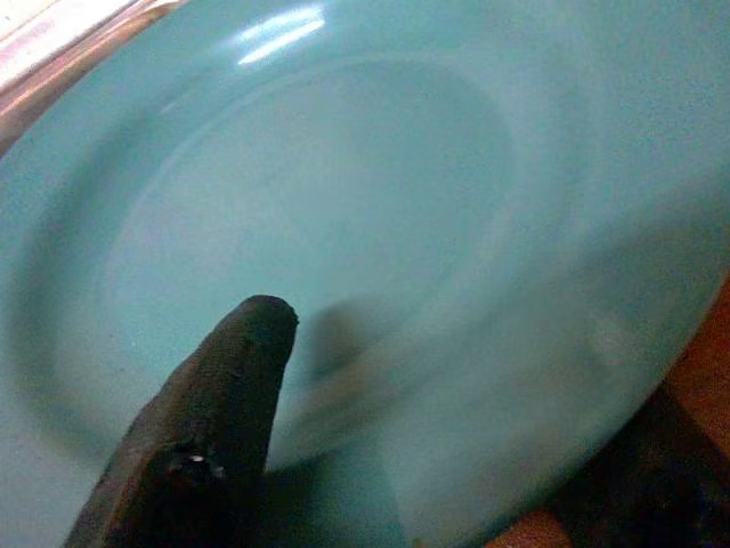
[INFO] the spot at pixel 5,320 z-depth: 13.9 centimetres
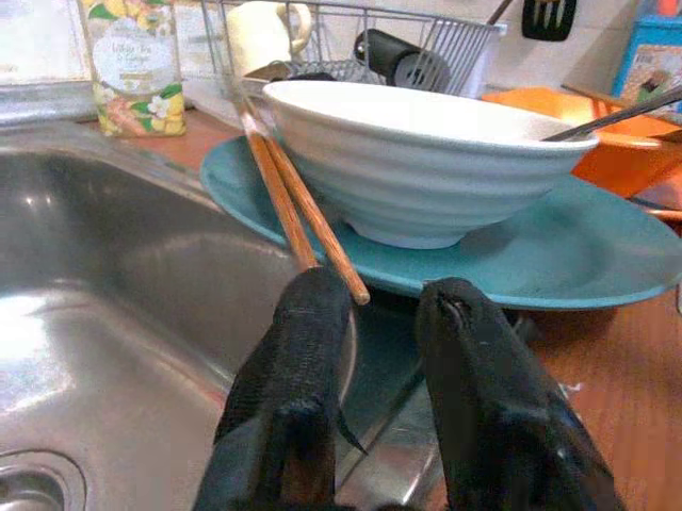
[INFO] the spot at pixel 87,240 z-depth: 37.1 centimetres
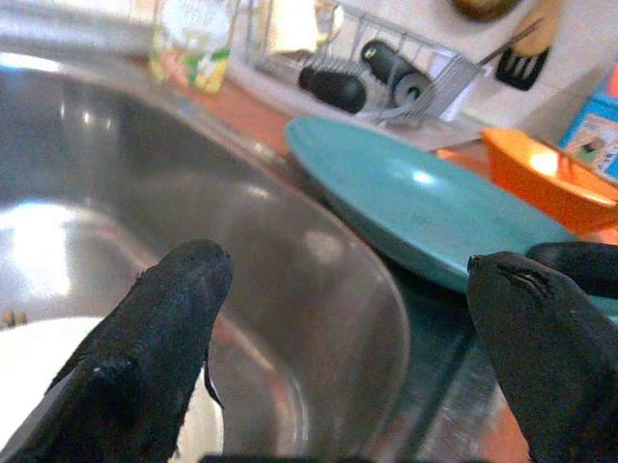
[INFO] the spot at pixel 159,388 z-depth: 6.7 centimetres
